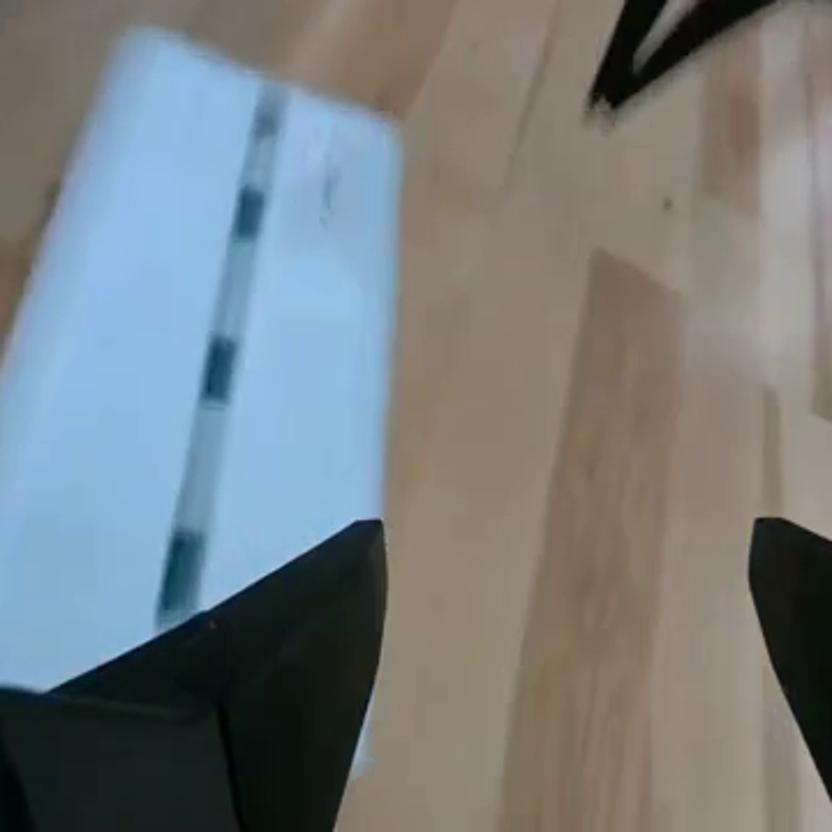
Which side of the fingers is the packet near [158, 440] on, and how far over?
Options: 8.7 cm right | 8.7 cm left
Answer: 8.7 cm left
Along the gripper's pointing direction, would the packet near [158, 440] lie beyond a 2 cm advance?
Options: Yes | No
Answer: Yes
